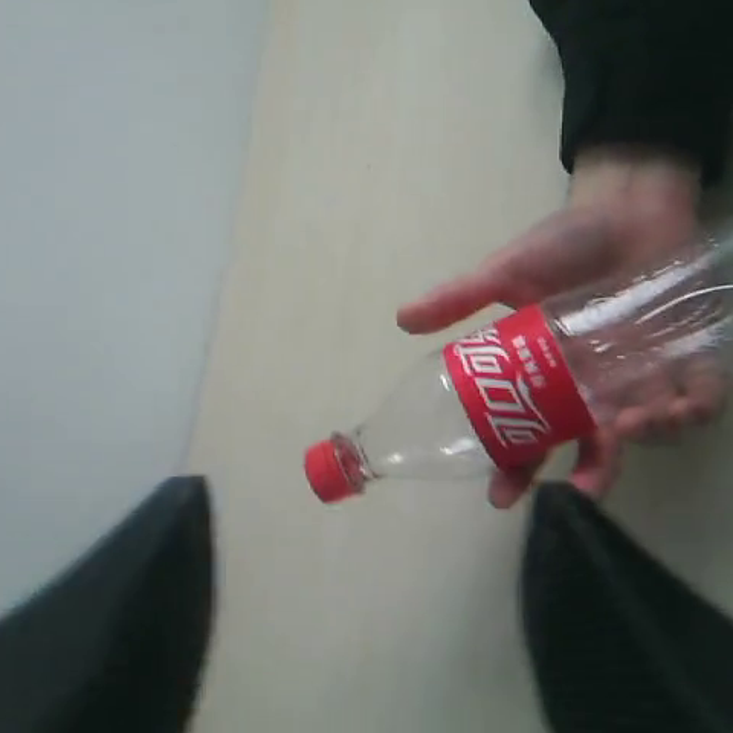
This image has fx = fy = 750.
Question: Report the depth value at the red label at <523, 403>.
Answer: 0.252 metres

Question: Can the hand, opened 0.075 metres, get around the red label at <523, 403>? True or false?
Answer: True

